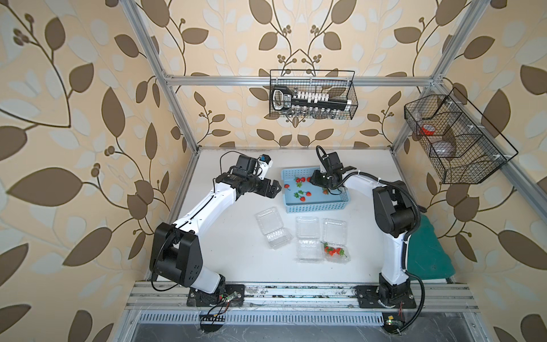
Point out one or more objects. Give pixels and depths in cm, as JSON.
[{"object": "red tape roll", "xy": [427, 130], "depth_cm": 82.8}, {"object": "black white tool set", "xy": [294, 103], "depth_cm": 87.4}]
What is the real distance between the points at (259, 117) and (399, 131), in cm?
78.6
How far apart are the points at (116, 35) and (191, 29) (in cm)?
25.1
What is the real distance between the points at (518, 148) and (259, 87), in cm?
93.4
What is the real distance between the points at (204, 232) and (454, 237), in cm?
95.5
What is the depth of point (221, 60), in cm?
89.1
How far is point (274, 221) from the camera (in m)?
0.946
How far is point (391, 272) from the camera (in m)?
0.630
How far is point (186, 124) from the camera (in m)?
1.143
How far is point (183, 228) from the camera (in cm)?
45.3
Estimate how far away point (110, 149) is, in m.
0.675
